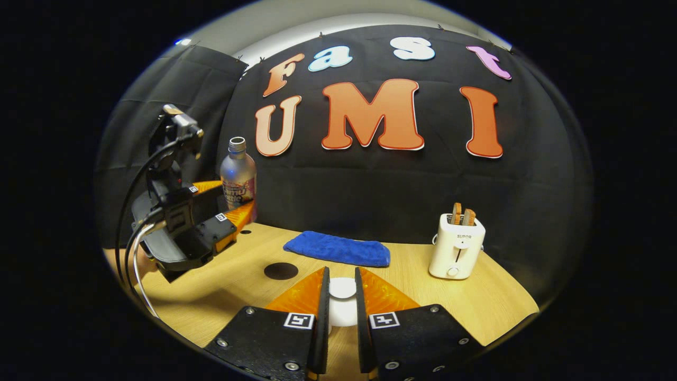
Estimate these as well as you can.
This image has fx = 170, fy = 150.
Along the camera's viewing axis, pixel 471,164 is 41 cm out.
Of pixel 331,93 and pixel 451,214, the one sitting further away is pixel 331,93.
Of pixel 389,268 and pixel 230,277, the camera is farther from pixel 389,268.
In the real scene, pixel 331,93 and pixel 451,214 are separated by 66 cm, point to point.
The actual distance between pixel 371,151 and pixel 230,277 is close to 62 cm.
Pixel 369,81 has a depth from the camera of 50 cm.
